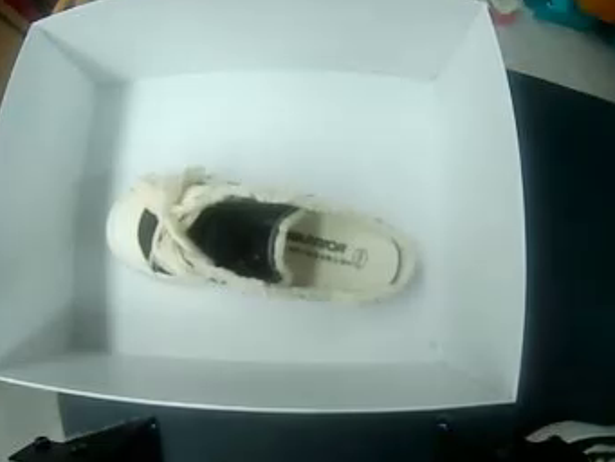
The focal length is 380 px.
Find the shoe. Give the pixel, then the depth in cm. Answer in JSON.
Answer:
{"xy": [258, 239], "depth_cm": 26.7}

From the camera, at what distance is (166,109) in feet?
1.198

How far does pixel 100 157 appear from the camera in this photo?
0.356 metres

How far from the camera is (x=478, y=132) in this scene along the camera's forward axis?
272 millimetres

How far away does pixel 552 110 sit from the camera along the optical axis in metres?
0.380

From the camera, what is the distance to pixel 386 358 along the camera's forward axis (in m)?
0.333

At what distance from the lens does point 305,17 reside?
0.939ft

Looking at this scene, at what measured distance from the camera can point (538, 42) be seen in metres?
1.258

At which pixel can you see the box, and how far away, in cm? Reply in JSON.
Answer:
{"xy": [49, 206], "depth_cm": 29.8}

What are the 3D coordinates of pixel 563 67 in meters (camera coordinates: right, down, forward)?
(1.067, -0.739, 1.239)

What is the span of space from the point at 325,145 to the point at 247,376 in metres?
0.221

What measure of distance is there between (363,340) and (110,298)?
0.811ft

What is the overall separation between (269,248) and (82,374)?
17.0 cm

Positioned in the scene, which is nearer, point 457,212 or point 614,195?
point 457,212

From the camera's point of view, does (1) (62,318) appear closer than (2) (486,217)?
No

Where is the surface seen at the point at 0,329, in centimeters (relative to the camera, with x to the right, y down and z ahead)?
(-24.4, 6.7, 22.3)

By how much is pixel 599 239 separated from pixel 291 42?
401mm

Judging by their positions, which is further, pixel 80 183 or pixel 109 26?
pixel 80 183

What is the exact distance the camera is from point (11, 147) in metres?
0.238
